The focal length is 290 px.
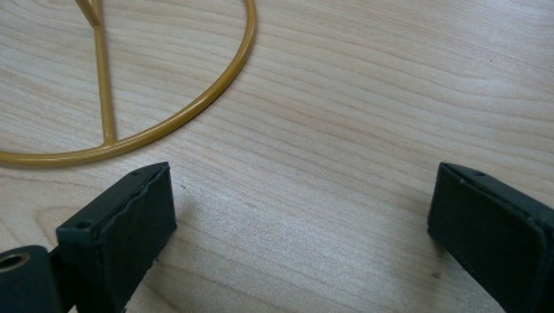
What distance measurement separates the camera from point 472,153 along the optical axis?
0.136 meters

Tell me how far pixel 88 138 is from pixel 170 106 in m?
0.043

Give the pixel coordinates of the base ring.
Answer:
(196, 111)

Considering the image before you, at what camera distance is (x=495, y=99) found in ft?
0.489

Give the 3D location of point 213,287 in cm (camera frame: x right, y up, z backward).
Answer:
(-2.5, -5.3, -11.3)

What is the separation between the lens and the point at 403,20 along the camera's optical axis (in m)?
0.176

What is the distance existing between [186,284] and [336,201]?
0.236 feet

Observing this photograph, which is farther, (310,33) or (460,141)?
(310,33)

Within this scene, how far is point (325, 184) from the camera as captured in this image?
0.131 metres

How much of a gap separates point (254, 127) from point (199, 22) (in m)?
0.084

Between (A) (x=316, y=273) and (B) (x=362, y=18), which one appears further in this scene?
(B) (x=362, y=18)

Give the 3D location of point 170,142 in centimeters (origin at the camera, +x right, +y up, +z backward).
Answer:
(-5.2, 0.7, -14.0)

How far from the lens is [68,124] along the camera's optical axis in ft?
0.471

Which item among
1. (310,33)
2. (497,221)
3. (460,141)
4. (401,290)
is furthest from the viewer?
(310,33)

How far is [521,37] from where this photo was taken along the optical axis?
0.168m

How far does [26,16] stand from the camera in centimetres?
17.8

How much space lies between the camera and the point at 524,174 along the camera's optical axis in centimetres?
13.2

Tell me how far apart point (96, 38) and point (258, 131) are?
114mm
